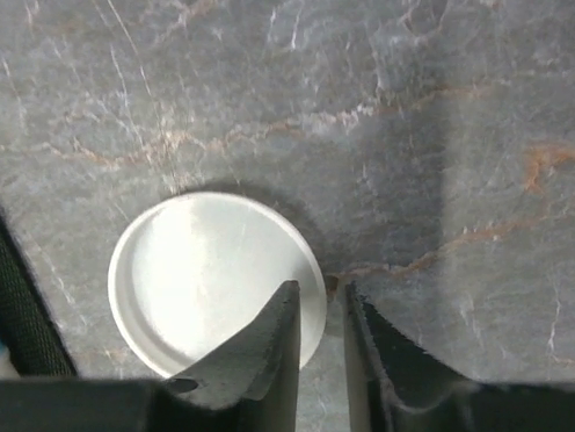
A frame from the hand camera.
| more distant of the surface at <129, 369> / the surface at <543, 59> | The surface at <129, 369> |
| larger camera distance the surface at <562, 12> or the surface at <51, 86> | The surface at <51, 86> |
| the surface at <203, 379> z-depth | 7.8cm |
